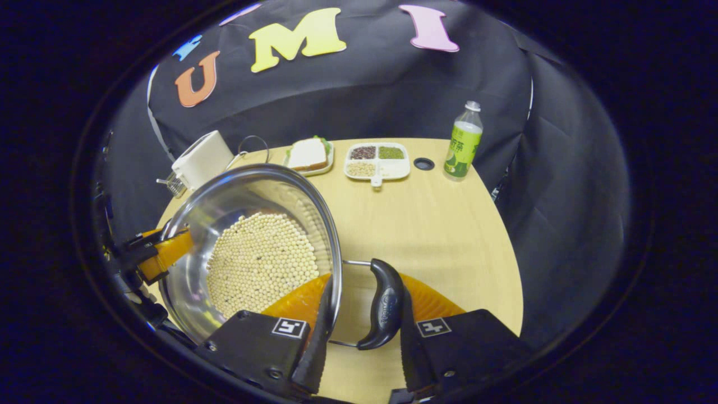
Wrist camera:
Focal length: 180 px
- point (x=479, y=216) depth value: 12.2in
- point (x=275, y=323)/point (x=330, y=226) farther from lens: Point (x=330, y=226)
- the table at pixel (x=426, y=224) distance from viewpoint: 12.5in
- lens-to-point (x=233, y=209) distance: 9.1in
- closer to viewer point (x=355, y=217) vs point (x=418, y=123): Point (x=355, y=217)
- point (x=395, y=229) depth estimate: 12.6in
